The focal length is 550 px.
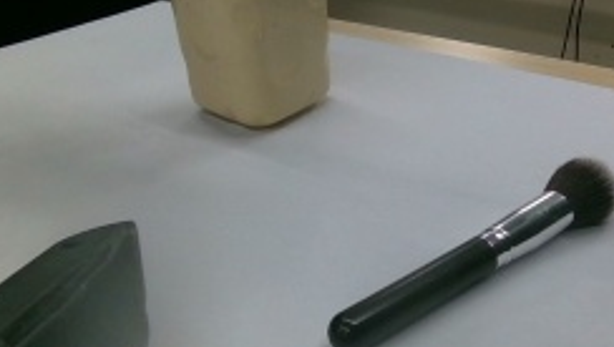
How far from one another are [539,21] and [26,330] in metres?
1.572

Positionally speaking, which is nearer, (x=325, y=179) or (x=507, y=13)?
(x=325, y=179)

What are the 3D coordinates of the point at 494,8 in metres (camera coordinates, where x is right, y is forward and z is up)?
(0.520, 1.491, 0.455)

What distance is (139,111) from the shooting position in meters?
0.417

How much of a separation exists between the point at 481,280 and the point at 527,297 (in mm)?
20

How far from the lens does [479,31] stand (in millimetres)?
1547

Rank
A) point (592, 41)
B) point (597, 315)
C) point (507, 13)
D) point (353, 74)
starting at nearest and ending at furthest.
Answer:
point (597, 315) → point (353, 74) → point (592, 41) → point (507, 13)

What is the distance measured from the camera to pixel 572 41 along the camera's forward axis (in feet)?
4.588

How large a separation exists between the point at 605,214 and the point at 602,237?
11mm

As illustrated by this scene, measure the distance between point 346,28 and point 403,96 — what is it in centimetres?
25.1

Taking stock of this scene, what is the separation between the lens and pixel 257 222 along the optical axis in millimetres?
285

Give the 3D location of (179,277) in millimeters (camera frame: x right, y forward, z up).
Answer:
(-57, 253, -48)

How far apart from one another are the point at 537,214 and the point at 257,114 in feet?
0.632

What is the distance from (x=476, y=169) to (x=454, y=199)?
3.5cm

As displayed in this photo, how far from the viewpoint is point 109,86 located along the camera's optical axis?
1.521 feet

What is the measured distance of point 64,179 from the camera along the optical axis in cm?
34.0

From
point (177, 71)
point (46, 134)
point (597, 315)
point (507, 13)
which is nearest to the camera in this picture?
point (597, 315)

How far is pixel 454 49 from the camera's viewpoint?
54.4 centimetres

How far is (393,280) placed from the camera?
9.43 inches

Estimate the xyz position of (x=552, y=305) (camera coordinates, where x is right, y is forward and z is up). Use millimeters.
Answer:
(102, 215, -55)

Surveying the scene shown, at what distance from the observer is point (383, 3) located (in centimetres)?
169.5

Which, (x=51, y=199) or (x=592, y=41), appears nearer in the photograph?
(x=51, y=199)

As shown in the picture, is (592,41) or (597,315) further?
(592,41)
